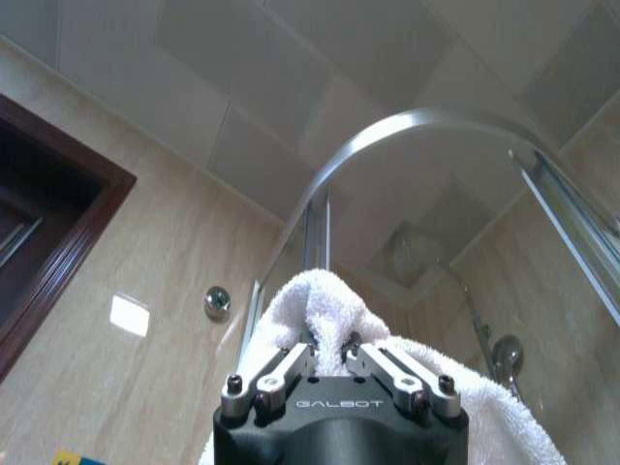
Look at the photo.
[INFO] depth of pixel (x=54, y=52): 120 centimeters
[INFO] camera range to pixel (x=232, y=245): 131 centimeters
[INFO] Euclidean distance pixel (x=442, y=236) to pixel (x=54, y=52): 165 centimeters
[INFO] range to pixel (x=147, y=422): 83 centimeters
[INFO] pixel (x=97, y=217) distance to camera: 103 centimeters
[INFO] pixel (x=7, y=298) or pixel (x=442, y=236) nearer camera: pixel (x=7, y=298)
[INFO] Euclidean pixel (x=97, y=217)–pixel (x=279, y=125): 70 centimeters
